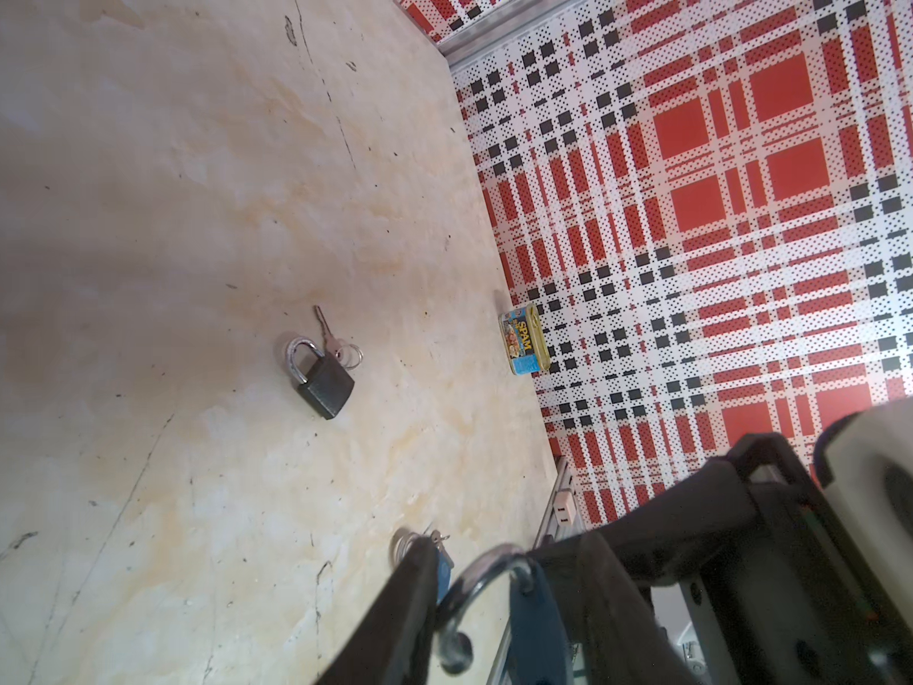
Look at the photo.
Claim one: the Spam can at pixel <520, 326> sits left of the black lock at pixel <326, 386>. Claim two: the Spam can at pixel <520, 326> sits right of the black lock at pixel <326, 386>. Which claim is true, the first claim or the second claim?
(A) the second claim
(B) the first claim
A
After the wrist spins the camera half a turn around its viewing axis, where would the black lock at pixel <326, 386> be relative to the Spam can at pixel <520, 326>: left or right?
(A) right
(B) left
A
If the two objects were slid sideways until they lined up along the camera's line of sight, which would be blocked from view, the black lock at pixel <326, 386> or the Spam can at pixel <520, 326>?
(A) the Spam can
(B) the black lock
A
